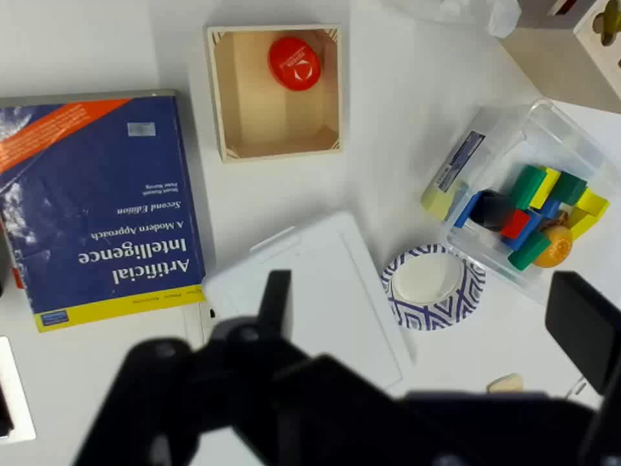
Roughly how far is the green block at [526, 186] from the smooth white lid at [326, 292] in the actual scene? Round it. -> 32cm.
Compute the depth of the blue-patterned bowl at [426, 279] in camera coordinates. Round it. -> 70cm.
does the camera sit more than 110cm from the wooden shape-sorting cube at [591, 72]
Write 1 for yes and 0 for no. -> 0
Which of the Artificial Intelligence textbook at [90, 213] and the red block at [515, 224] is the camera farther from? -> The red block.
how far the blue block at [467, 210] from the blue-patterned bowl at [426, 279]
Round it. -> 12cm.
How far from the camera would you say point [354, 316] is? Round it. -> 65cm.
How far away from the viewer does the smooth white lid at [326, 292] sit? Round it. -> 62cm.
